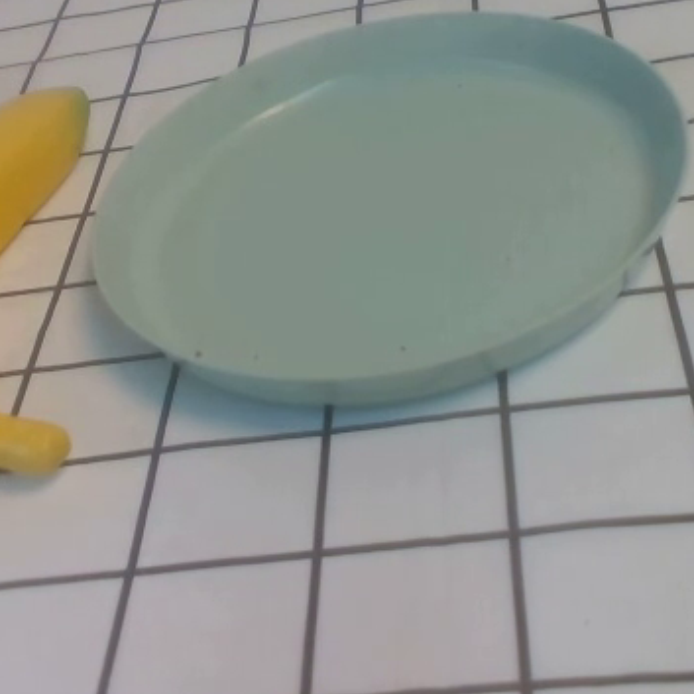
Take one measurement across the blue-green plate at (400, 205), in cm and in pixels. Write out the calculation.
True span ~ 19.4 cm
Edges: (97, 278), (685, 143)
Span in the image = sqrt((685 - 97)**2 + (278 - 143)**2) = 603 px
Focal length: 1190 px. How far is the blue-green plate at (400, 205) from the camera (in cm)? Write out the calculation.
Depth = focal length * true span / span in the image = 1190 * 19.4 / 603 = 38.3 cm
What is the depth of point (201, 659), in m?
0.29
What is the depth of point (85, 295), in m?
0.41
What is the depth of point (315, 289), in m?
0.38
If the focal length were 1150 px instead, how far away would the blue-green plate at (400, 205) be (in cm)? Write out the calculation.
Depth = focal length * true span / span in the image = 1150 * 19.4 / 603 = 37.0 cm
